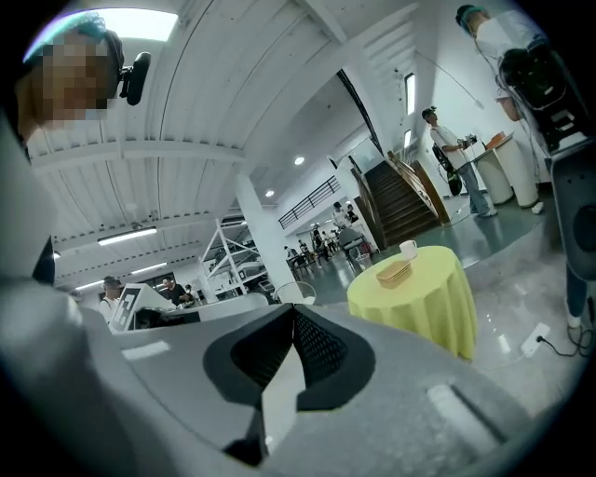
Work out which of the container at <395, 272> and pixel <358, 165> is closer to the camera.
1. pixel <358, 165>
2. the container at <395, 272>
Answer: 2.
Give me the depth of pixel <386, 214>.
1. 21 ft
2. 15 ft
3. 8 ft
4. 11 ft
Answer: 4.
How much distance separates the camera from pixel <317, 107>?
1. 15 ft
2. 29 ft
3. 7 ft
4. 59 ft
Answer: 1.
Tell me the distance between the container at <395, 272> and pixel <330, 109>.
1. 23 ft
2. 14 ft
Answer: 1.
